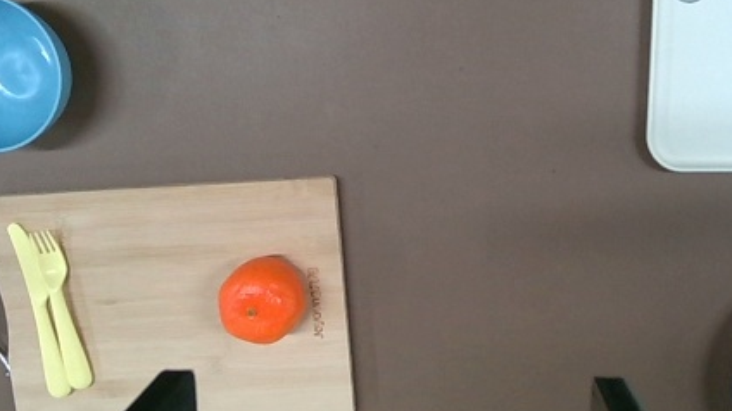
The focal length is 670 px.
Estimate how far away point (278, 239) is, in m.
0.62
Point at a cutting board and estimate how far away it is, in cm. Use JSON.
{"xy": [152, 252], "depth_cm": 62.6}
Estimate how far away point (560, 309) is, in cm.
64.9
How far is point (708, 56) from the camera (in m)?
0.61
